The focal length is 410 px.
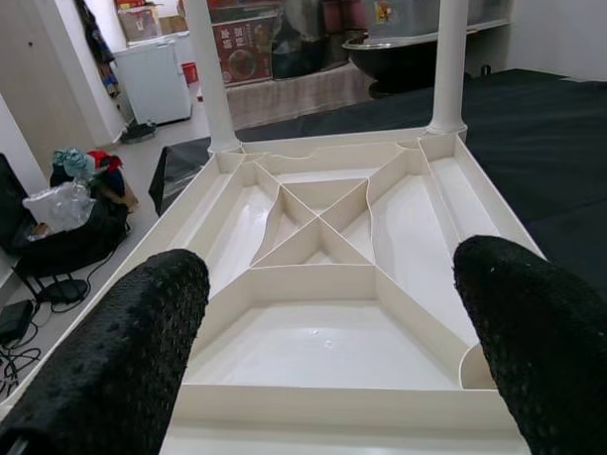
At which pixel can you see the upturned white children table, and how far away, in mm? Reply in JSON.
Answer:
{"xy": [325, 276], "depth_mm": 309}

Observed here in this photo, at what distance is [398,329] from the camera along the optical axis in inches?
10.56

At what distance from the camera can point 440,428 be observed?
0.208m

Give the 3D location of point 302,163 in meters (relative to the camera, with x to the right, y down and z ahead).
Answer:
(-0.002, -0.087, 0.552)

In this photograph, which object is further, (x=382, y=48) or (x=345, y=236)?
(x=382, y=48)

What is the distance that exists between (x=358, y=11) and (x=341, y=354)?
1.253 metres

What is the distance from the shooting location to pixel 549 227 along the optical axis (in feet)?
1.200

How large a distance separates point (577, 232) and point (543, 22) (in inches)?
28.68

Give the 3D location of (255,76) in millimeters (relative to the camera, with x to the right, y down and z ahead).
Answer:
(-151, -476, 1280)

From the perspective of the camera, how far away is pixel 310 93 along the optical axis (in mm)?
1292

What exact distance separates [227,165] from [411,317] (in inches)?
15.23

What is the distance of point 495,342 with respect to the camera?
86 mm

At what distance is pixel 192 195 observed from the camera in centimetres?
48.7

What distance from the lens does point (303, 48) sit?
1.261 metres

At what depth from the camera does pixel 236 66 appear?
1.258 meters

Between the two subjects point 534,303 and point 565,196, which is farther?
point 565,196

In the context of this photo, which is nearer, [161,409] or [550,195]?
[161,409]
